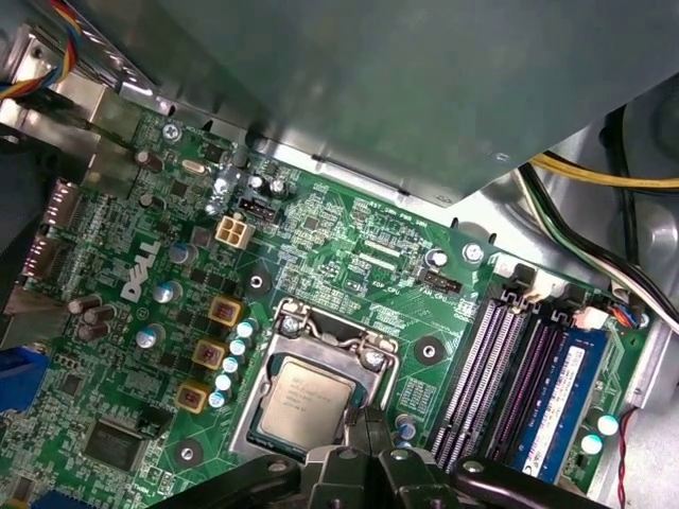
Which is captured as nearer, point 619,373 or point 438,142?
point 438,142

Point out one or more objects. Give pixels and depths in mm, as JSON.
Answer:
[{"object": "motherboard", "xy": [350, 245], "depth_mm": 172}, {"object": "socket", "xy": [318, 399], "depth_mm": 165}]

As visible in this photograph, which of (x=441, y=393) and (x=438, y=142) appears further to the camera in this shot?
(x=441, y=393)

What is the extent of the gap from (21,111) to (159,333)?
0.302 ft

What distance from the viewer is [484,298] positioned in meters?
0.170

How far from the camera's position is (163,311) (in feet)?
0.565

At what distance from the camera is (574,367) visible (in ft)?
0.488

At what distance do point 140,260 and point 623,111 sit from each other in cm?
21.4

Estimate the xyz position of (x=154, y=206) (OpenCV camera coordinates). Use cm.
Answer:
(-7.5, -2.2, 16.9)

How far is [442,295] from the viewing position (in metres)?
0.172

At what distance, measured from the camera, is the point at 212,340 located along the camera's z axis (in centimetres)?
16.6

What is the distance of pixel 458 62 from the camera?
0.239 ft

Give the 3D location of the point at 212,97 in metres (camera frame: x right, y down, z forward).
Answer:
(-0.047, -0.060, 0.153)

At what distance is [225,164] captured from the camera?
0.566ft

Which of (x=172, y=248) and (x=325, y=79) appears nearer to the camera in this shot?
(x=325, y=79)

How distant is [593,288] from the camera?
17.0 centimetres

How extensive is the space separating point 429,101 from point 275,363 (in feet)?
0.379

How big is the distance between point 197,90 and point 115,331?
10.2 cm
